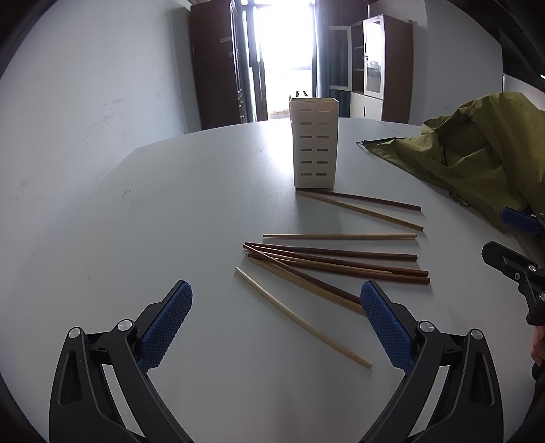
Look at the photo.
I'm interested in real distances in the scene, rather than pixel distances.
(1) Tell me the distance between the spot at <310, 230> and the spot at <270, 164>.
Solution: approx 24.0 centimeters
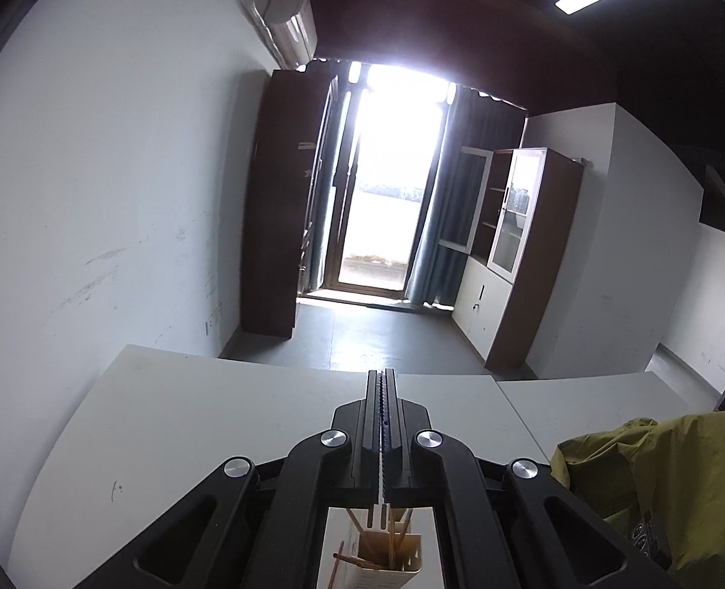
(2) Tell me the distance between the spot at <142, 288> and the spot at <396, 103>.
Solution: approx 280.3 centimeters
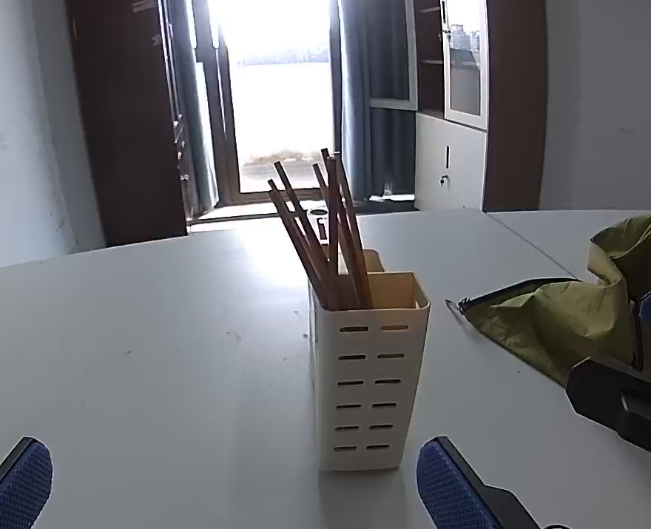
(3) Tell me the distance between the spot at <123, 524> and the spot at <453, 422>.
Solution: approx 32.7 centimeters
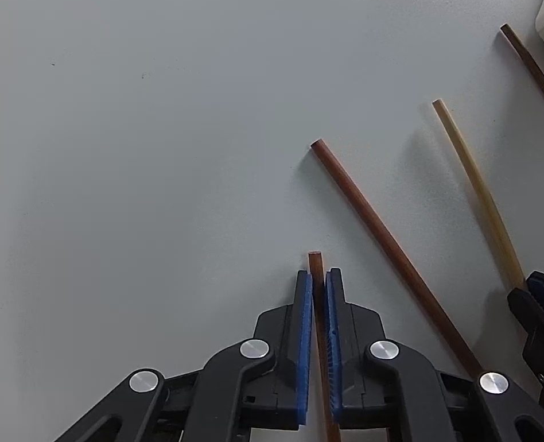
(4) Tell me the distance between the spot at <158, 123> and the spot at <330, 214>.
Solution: approx 9.0 centimeters
